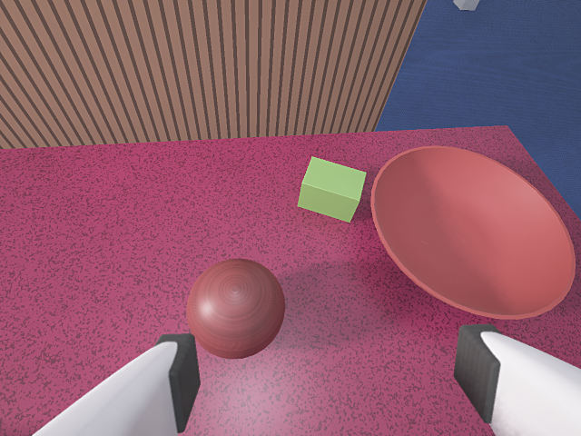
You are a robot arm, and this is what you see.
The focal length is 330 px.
Prompt: From the end effector's own viewpoint, up or down to point at the block seen at (331, 189)?
Response: Up.

Prompt: Determine the axial distance between the fingertips and the block seen at (331, 189).
Response: 19.7 centimeters.

Prompt: Tell me how much farther the gripper must advance to line up with the spot at pixel (288, 405).
Response: 9.5 centimeters.

Prompt: Test item: indicate whether the bowl seen at (472, 232) is located left or right of the gripper.
Response: Right.

Prompt: In the direction the gripper is pointing, how far off is the spot at pixel (289, 142)?
Response: 29.0 centimeters.

Prompt: Give me the in-plane correction for aiming the gripper at the spot at pixel (288, 405).
Response: Left by 1.2 centimeters; down by 11.5 centimeters.

Prompt: i need the depth for the bowl seen at (472, 232)
Response: 31.7 centimeters.

Prompt: How much should the claw move across and up or down to aim at the spot at pixel (208, 424)?
Response: Left by 6.5 centimeters; down by 11.9 centimeters.

